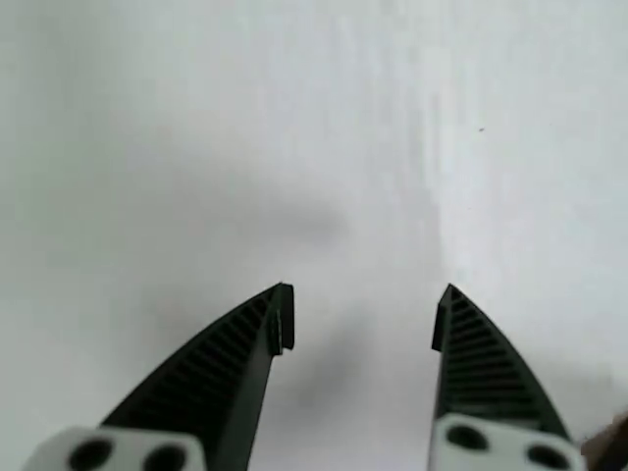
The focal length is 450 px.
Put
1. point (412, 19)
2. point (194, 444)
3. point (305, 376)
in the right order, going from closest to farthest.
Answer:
point (194, 444), point (412, 19), point (305, 376)

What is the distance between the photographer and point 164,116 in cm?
16.6

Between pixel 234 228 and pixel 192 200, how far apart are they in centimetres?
1.9

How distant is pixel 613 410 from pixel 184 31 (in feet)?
0.70

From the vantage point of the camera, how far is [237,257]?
0.589 ft

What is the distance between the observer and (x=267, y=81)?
0.515 ft

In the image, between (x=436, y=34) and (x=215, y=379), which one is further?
(x=436, y=34)

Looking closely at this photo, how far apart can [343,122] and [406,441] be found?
0.448 ft

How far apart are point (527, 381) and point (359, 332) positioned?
0.315ft

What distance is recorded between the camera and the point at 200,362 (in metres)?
0.10

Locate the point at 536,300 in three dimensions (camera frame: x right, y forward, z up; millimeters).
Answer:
(86, 165, -26)

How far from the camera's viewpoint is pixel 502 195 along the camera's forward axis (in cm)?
15.7

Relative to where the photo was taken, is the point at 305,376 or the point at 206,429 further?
the point at 305,376

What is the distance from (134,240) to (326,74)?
0.10 meters

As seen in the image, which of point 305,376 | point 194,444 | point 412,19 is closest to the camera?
point 194,444

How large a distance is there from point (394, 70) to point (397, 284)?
78 mm

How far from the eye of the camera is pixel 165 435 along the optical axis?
7.6 centimetres

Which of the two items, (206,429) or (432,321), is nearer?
(206,429)

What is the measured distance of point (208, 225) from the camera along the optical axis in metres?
0.18

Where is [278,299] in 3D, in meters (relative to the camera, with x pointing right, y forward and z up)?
(-0.007, 0.125, -0.020)

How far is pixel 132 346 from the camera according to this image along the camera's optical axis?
202mm

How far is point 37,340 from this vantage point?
0.21 m

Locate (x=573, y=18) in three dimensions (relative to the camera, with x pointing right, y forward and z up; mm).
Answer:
(83, 137, 65)
